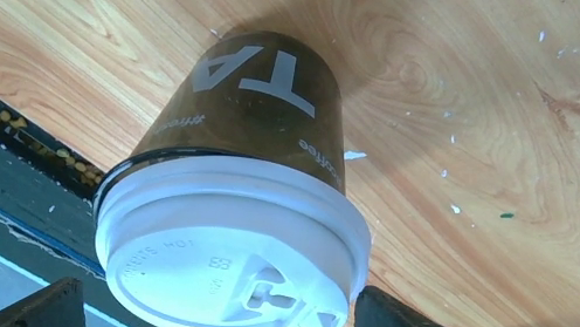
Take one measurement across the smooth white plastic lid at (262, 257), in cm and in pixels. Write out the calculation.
Physical size: about 8.4 cm
Edges: (98, 215), (363, 283)
Size in the image = sqrt((363 - 98)^2 + (283 - 215)^2) = 274 px
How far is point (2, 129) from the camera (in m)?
0.30
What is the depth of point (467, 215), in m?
0.26
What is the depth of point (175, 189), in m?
0.14
